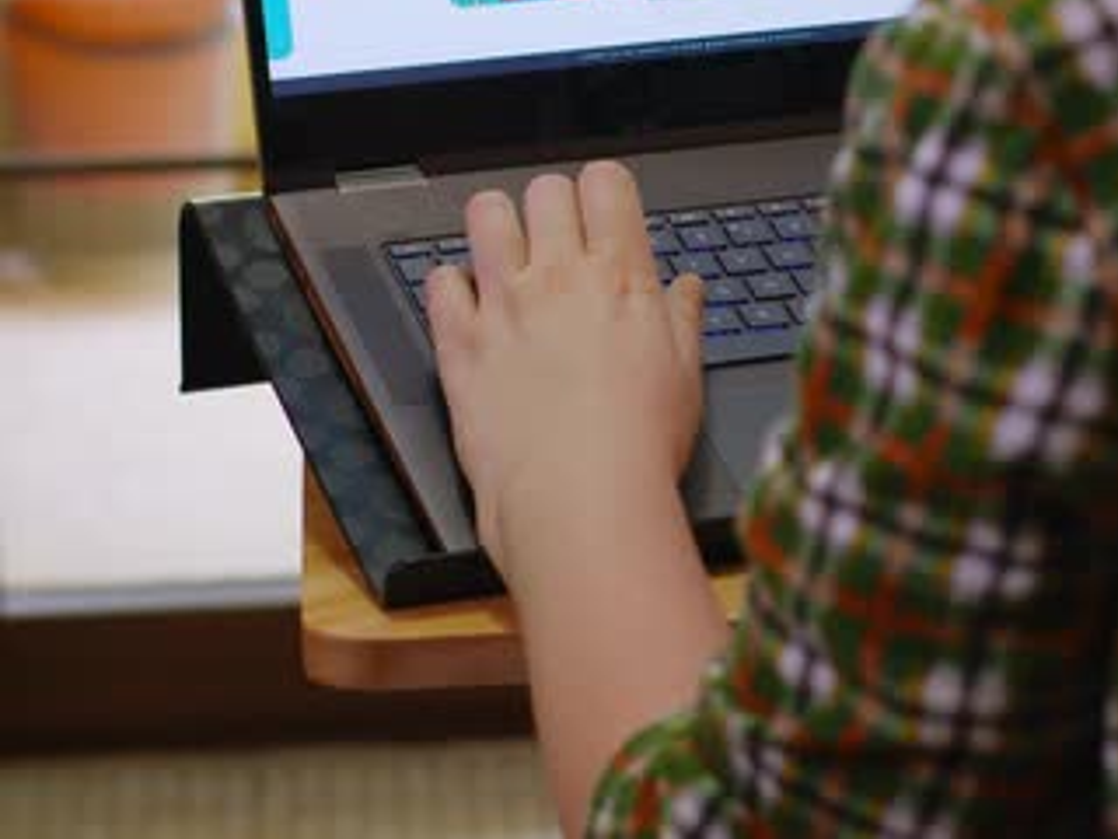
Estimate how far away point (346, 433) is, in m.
2.03
